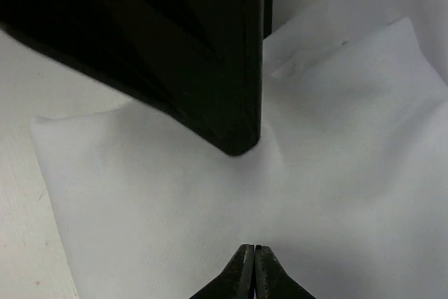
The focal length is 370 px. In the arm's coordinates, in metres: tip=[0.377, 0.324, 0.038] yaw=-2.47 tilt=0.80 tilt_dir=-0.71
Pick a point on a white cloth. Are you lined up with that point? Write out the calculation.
White cloth: at (373, 189)
Where the gripper would land, going straight down: (267, 239)
Offset right in the image ≈ 0.047 m
Offset up in the image ≈ 0.025 m
Image right, in the arm's axes = (cos(yaw), sin(yaw)) = (cos(-2.47), sin(-2.47)) = (-0.783, -0.622)
Image up, in the arm's axes = (-sin(yaw), cos(yaw)) = (0.622, -0.783)
Move = offset right × image right + offset up × image up = 0.047 × (-0.783, -0.622) + 0.025 × (0.622, -0.783) = (-0.021, -0.049) m
New position = tip + move = (0.377, 0.324) + (-0.021, -0.049) = (0.356, 0.275) m
Distance to move = √((-0.021)² + (-0.049)²) = 0.053 m
Lined up (within 0.02 m)? 0.053 ≥ 0.02, so no
